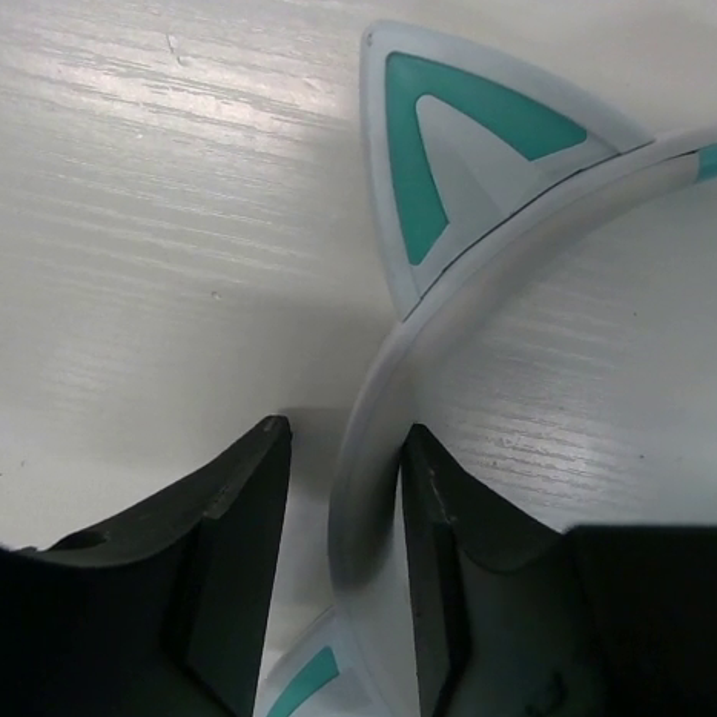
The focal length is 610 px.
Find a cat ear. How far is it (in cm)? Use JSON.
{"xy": [473, 129], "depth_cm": 11.5}
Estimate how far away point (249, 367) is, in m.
0.14
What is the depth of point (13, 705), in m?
0.04
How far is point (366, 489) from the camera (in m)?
0.14
